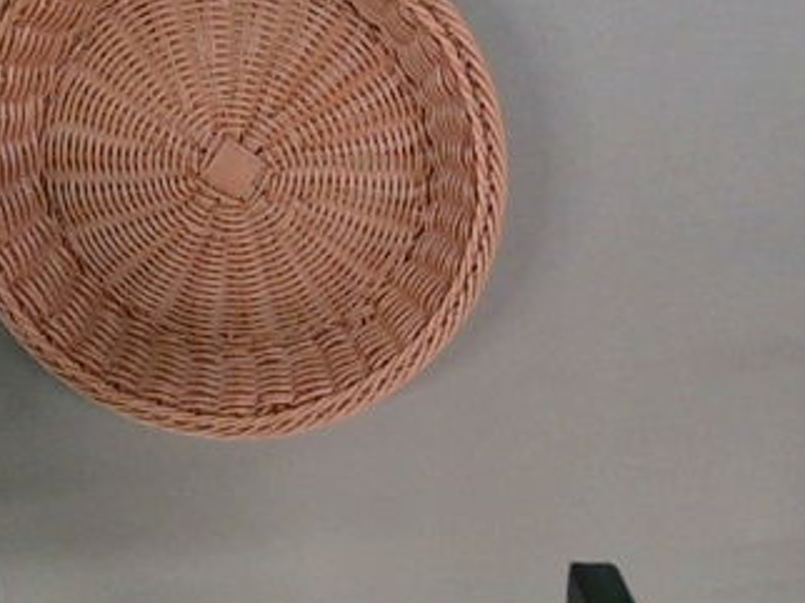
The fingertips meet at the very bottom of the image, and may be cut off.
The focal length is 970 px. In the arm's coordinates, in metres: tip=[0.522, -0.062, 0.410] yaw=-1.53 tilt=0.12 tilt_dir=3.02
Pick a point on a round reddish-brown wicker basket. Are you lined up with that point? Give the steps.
Round reddish-brown wicker basket: at (223, 148)
Spot straight below the gripper: (348, 165)
Gap right in the image ≈ -0.069 m
Gap up in the image ≈ 0.010 m
Image right, in the arm's axes = (cos(yaw), sin(yaw)) = (cos(-1.53), sin(-1.53)) = (0.041, -0.999)
Image up, in the arm's axes = (-sin(yaw), cos(yaw)) = (0.999, 0.041)
Move = gap right × image right + gap up × image up = -0.069 × (0.041, -0.999) + 0.010 × (0.999, 0.041) = (0.007, 0.069) m
Goal = tip + move = (0.522, -0.062) + (0.007, 0.069) = (0.529, 0.007) m
Length of the move = √(0.007² + 0.069²) = 0.069 m
Lined up (within 0.02 m)? 0.069 ≥ 0.02, so no
